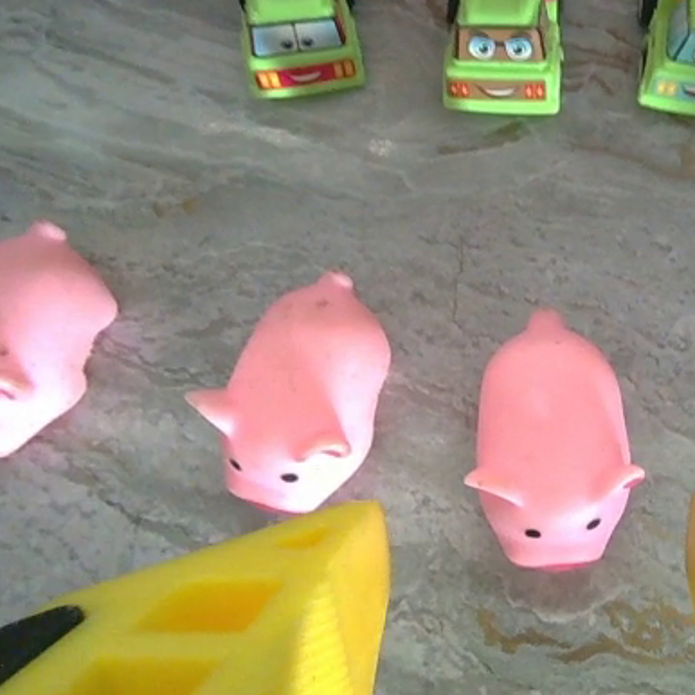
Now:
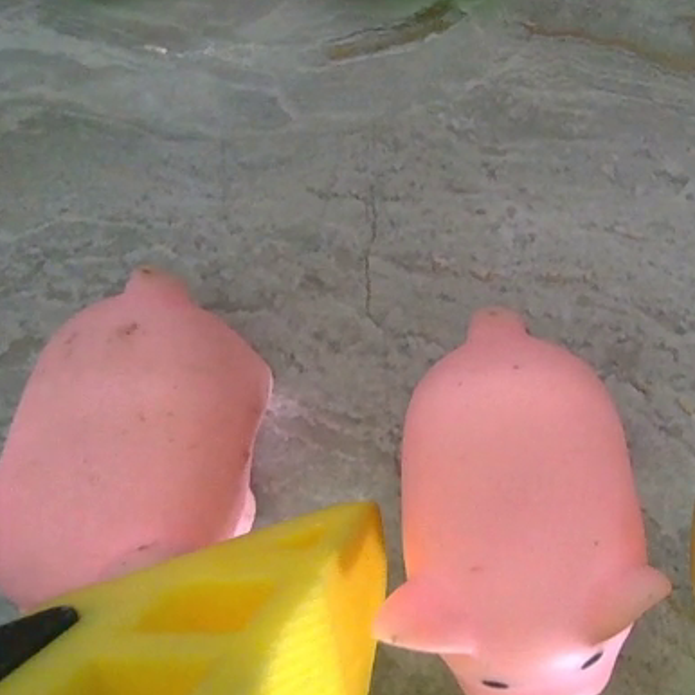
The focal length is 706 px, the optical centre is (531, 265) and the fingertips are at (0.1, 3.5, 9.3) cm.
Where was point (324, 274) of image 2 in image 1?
[426, 292]
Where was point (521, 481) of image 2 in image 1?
[557, 408]
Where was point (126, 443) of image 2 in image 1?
[315, 370]
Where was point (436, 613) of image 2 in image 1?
[501, 475]
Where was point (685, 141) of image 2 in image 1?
[671, 224]
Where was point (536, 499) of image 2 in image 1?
[566, 419]
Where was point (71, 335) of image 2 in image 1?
[287, 305]
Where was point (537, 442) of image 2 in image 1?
[569, 386]
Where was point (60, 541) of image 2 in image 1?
[273, 423]
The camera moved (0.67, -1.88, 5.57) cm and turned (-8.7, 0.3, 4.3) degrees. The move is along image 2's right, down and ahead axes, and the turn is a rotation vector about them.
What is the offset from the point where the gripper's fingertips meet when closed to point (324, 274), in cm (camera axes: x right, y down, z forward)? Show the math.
Same point in image 1: (426, 292)
Lens distortion: small
With the camera's turn undone = (426, 292) rotated by (8.7, -0.3, -4.3) degrees = (420, 193)
Disparity in x = 420 − 324 = 96 px
Pixels from centre = 420 − 531 = -111 px
Depth = (focal length × move right − pixels from centre × move ahead) ÷ disparity = (706 × 0.67 − (-111) × 5.57) ÷ 96 = (473.02 − (-618.27)) ÷ 96 = 1091.29 ÷ 96 = 11.4 cm
Right of the camera = (x − centre x) × depth ÷ focal length = (324 − 531) × 11.4 ÷ 706 = -3.3 cm
Down from the camera = (y − centre y) × depth ÷ focal length = (274 − 265) × 11.4 ÷ 706 = 0.1 cm
Offset = (right, down, depth) − fingertips = (-3.3, 0.1, 11.4) − (0.1, 3.5, 9.3) = (-3.4, -3.4, 2.1) cm
Between the fingers? no
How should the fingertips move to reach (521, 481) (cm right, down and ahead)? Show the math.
Same point in image 1: (557, 408)
Lens distortion: small
With the camera's turn undone = (557, 408) rotated by (8.7, -0.3, -4.3) degrees = (559, 297)
Disparity in y = 297 − 481 = -184 px
Pixels from centre = 297 − 265 = 32 px
Depth = (focal length × move down − pixels from centre × move ahead) ÷ disparity = (706 × (-1.88) − 32 × 5.57) ÷ (-184) = (-1327.28 − 178.24) ÷ (-184) = -1505.52 ÷ (-184) = 8.2 cm
Right of the camera = (x − centre x) × depth ÷ focal length = (521 − 531) × 8.2 ÷ 706 = -0.1 cm
Down from the camera = (y − centre y) × depth ÷ focal length = (481 − 265) × 8.2 ÷ 706 = 2.5 cm
Offset = (right, down, depth) − fingertips = (-0.1, 2.5, 8.2) − (0.1, 3.5, 9.3) = (-0.2, -1.0, -1.1) cm
Between the fingers? maybe
